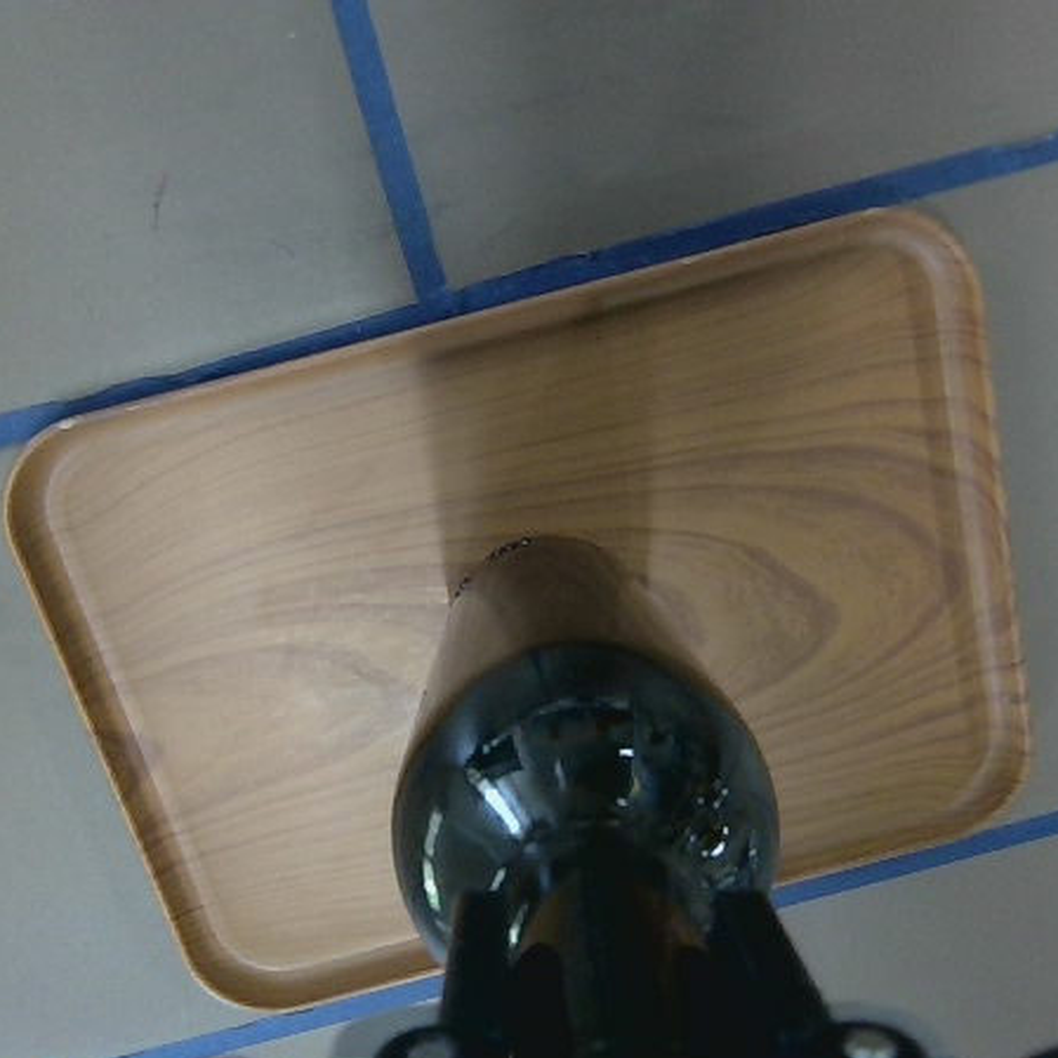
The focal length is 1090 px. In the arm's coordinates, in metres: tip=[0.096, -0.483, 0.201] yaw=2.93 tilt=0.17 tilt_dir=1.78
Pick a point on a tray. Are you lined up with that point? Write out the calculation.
Tray: pixel (759, 418)
Going straight down, the gripper lands at: (521, 574)
Offset right in the image ~ 0.078 m
Offset up in the image ~ 0.050 m
Image right, in the arm's axes = (cos(yaw), sin(yaw)) = (cos(2.93), sin(2.93)) = (-0.978, 0.210)
Image up, in the arm's axes = (-sin(yaw), cos(yaw)) = (-0.210, -0.978)
Move = offset right * image right + offset up * image up = 0.078 * (-0.978, 0.210) + 0.050 * (-0.210, -0.978) = (-0.087, -0.033) m
Goal = tip + move = (0.096, -0.483) + (-0.087, -0.033) = (0.009, -0.516) m
Length of the move = sqrt((-0.087)**2 + (-0.033)**2) = 0.093 m
Lined up (within 0.02 m)? 0.093 >= 0.02, so no
